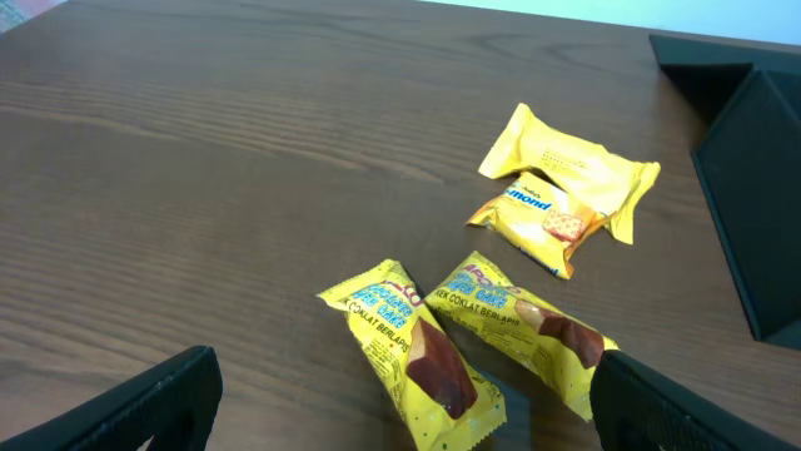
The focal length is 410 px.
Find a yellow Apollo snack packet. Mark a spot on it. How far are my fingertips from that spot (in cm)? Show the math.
Where the fingertips would meet: pixel (399, 370), depth ≈ 9.5 cm
Yellow Apollo snack packet: pixel (605, 179), depth ≈ 27.9 cm
Forward = object depth − fingertip depth = 27.9 − 9.5 = 18.4 cm
Right of the fingertips ≈ 14.0 cm
Down from the fingertips ≈ -6.5 cm
Straight-line distance = √(forward² + right² + down²) = √(18.4² + 14.0² + (-6.5)²) = 24.0 cm
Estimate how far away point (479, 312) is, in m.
0.217
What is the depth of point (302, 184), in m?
0.309
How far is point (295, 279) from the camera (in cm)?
25.3
